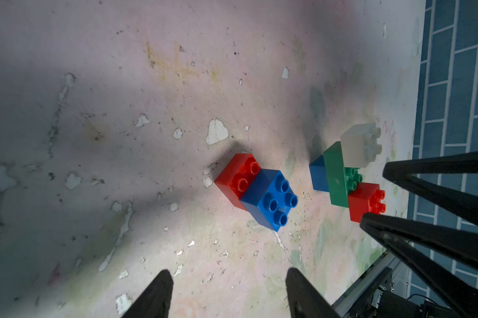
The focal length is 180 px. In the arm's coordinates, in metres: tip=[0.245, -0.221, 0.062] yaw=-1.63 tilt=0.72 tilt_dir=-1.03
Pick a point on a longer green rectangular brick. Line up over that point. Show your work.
Longer green rectangular brick: at (344, 178)
Going straight down, the gripper lands at: (190, 236)
Gap right in the picture: about 0.154 m
Gap up in the picture: about 0.033 m
Picture right, in the arm's axes = (cos(yaw), sin(yaw)) = (cos(-1.63), sin(-1.63)) = (-0.059, -0.998)
Picture up, in the arm's axes = (-sin(yaw), cos(yaw)) = (0.998, -0.059)
Move = gap right * picture right + gap up * picture up = 0.154 * (-0.059, -0.998) + 0.033 * (0.998, -0.059) = (0.024, -0.156) m
Goal = tip + move = (0.245, -0.221) + (0.024, -0.156) = (0.269, -0.377) m
Length of the move = sqrt(0.024^2 + (-0.156)^2) = 0.158 m
Lined up already (within 0.02 m)? 0.158 >= 0.02, so no
